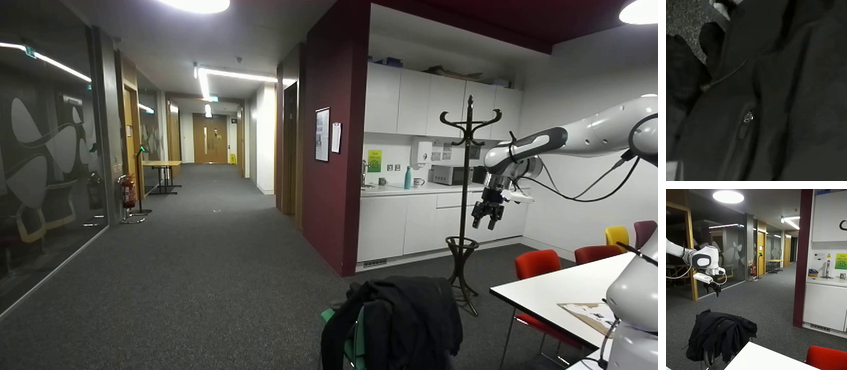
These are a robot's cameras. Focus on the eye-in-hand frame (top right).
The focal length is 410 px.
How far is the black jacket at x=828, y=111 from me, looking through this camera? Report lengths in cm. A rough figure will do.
Roughly 48cm from the viewpoint.
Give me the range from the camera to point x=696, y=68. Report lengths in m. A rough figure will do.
About 0.62m.
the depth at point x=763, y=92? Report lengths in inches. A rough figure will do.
Looks like 20in.
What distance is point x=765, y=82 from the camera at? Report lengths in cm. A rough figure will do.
Around 51cm.
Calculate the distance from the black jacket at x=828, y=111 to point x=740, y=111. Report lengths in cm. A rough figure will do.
About 11cm.
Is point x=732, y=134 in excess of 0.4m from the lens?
yes
